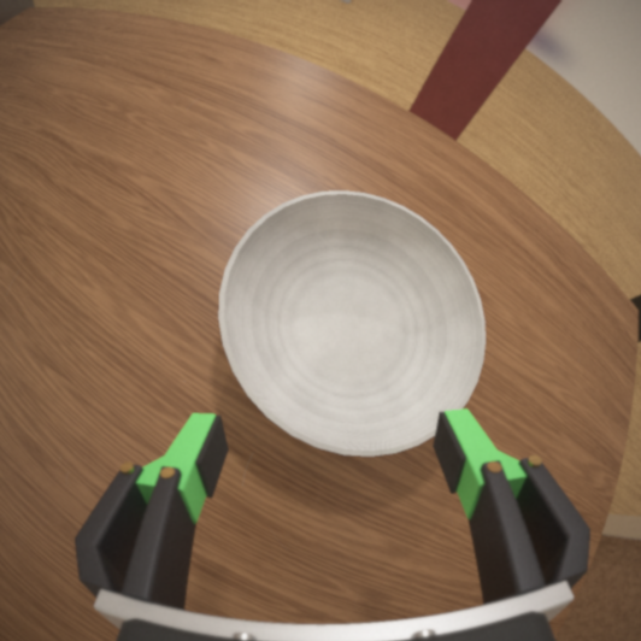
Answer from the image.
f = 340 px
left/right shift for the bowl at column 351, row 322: 15 mm right.
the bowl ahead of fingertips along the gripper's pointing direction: 119 mm.
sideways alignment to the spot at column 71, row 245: 198 mm left.
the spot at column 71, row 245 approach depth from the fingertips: 115 mm.
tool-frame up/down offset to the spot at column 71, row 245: 70 mm up.
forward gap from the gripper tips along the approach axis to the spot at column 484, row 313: 154 mm.
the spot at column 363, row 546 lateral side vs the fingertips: Right.
